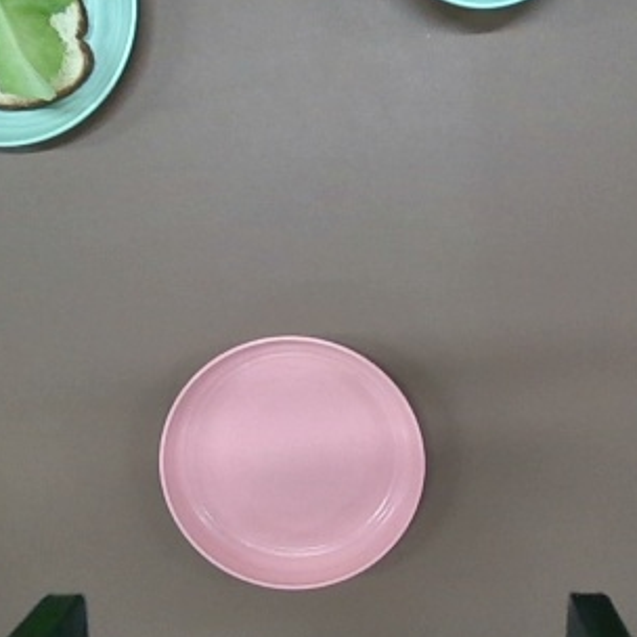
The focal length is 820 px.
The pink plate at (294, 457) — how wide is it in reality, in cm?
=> 19.6 cm
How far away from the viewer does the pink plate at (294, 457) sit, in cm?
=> 62.3 cm
